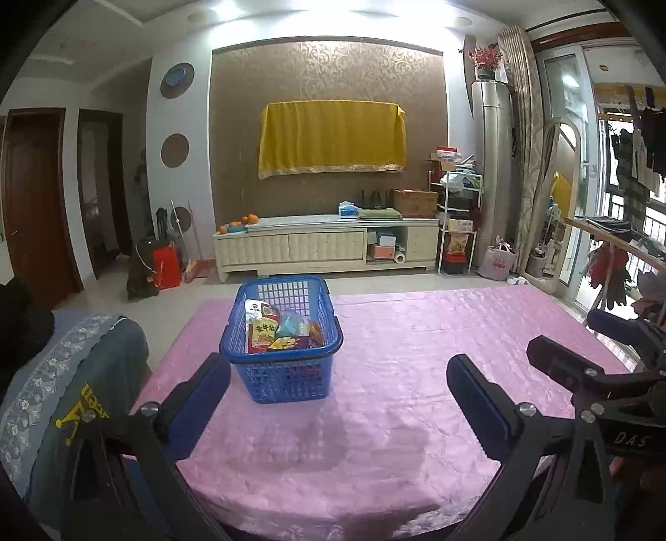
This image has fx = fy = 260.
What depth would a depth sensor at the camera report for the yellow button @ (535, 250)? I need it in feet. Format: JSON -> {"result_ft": null}
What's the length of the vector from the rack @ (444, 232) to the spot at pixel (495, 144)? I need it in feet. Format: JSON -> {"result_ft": 2.9}
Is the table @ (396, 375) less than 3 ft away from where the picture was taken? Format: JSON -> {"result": true}
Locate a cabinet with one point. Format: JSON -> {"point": [325, 246]}
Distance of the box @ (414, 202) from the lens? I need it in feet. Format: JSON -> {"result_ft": 6.0}
